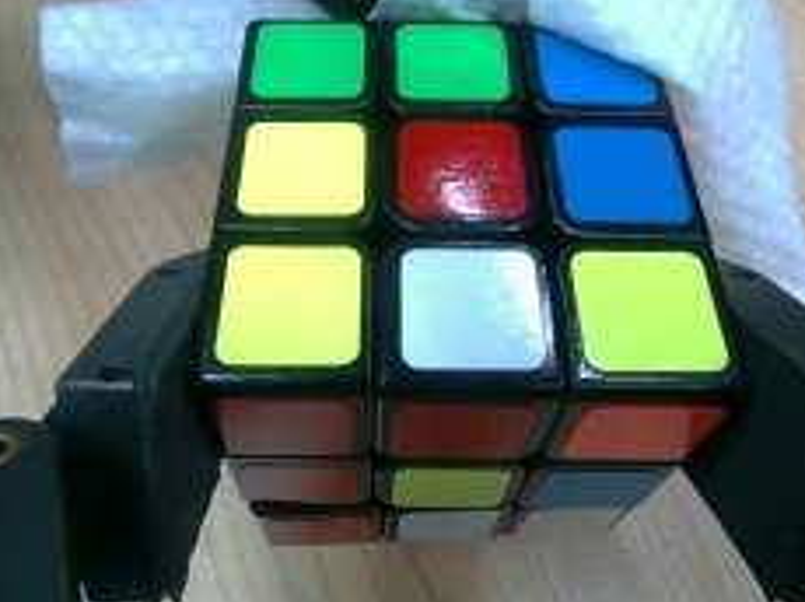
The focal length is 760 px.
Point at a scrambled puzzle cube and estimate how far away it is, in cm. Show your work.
Position in the image: (470, 369)
Opposite edges: (208, 281), (715, 281)
Span in pixels = 715 − 208 = 507 px
Physical span ≈ 4.8 cm
Depth = focal length × physical span ÷ span in pixels = 760 × 4.8 ÷ 507 = 7.2 cm
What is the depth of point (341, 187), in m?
0.078
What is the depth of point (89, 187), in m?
0.215
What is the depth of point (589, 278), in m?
0.072
